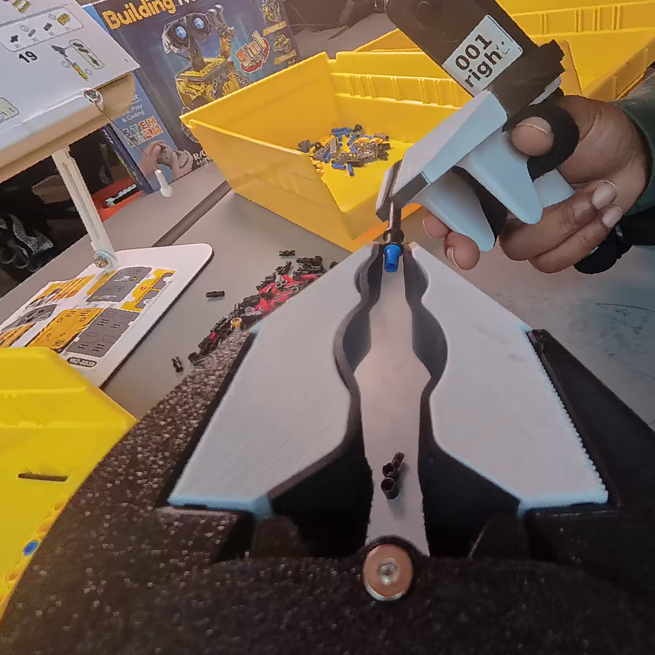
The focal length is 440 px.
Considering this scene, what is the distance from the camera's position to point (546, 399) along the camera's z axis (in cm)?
7.5

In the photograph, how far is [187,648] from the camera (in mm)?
52

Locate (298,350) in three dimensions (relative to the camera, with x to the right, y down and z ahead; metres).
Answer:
(-0.004, 0.004, 0.094)

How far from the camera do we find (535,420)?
0.07 metres

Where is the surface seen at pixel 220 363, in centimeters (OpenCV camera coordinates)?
(-2.0, 0.6, 9.3)

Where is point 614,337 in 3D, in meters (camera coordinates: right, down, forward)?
(0.171, 0.005, 0.235)

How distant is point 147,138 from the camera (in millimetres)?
641

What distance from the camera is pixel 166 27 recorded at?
1.954 feet

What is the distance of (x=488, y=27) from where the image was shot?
0.22m

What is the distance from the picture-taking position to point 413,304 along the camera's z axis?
0.421 feet

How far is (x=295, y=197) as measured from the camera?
407 mm

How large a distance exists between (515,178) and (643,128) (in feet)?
0.41

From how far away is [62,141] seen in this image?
14.92 inches
